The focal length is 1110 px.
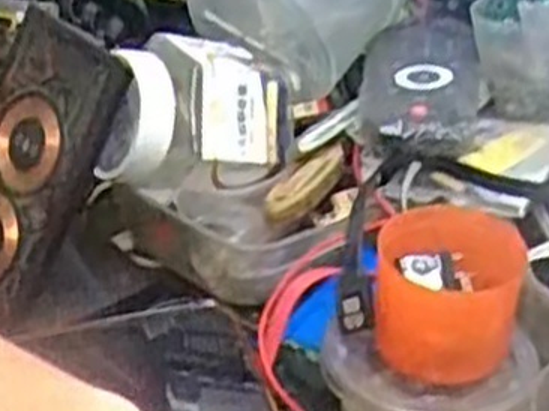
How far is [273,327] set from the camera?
1.394 ft

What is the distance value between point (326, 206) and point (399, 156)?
0.135 ft

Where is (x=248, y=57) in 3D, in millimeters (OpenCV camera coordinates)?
(-12, -63, 485)

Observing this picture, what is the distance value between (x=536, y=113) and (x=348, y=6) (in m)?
0.098

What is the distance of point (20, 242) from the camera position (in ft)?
1.442

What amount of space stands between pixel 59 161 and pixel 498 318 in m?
0.176

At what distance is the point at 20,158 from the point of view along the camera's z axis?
1.497 feet

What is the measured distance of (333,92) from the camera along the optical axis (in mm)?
526

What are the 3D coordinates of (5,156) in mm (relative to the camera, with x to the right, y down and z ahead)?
(-112, -20, 458)

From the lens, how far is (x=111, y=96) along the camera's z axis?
425mm

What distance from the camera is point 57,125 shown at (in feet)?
1.460

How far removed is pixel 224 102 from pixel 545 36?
0.148 metres

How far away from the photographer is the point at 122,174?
1.517ft

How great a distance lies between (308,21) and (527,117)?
0.110 meters

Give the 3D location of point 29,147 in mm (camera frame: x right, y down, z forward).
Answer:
(-100, -24, 450)

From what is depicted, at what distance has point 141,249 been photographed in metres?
0.519

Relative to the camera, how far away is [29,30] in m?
0.449

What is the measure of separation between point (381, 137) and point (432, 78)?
0.047 m
